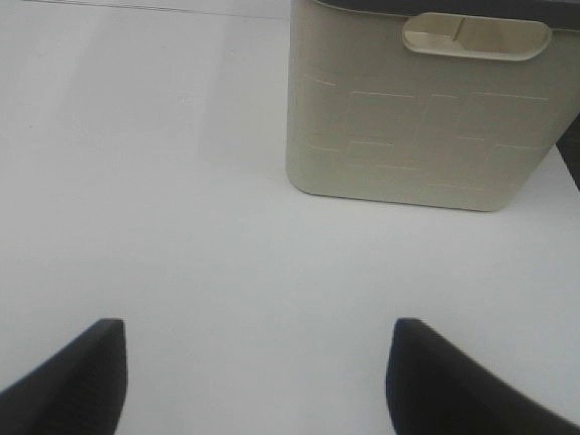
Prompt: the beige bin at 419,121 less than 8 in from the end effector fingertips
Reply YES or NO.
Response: NO

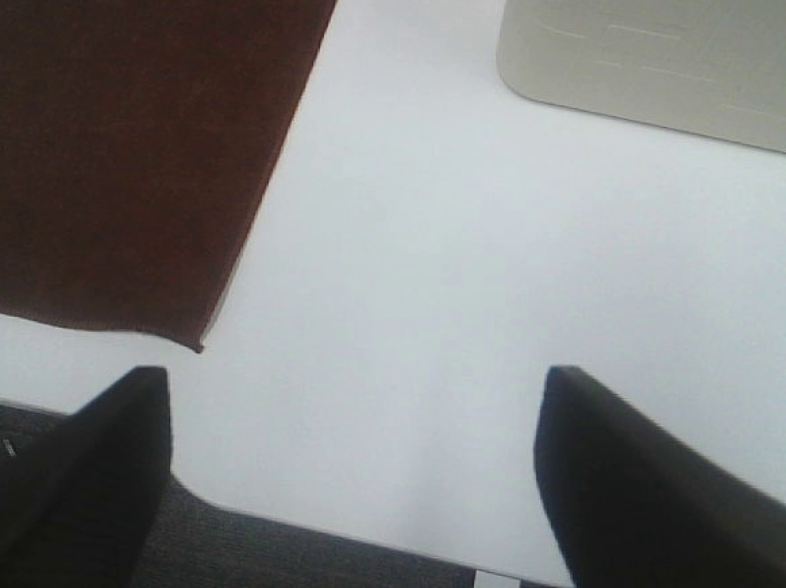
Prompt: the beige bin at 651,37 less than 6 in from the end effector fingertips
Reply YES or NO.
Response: NO

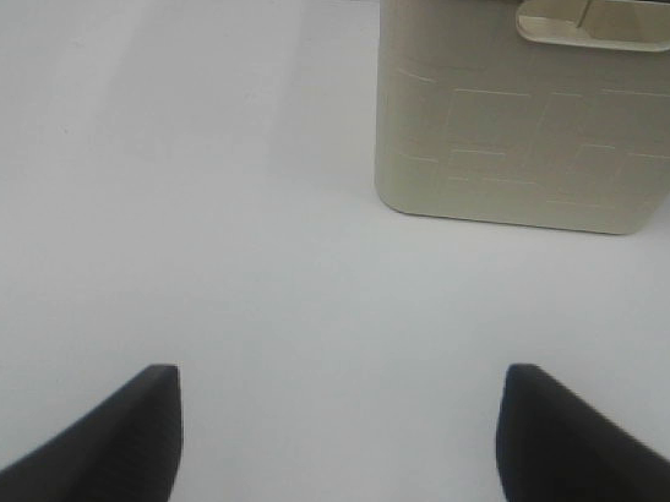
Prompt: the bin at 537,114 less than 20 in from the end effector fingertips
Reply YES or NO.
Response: YES

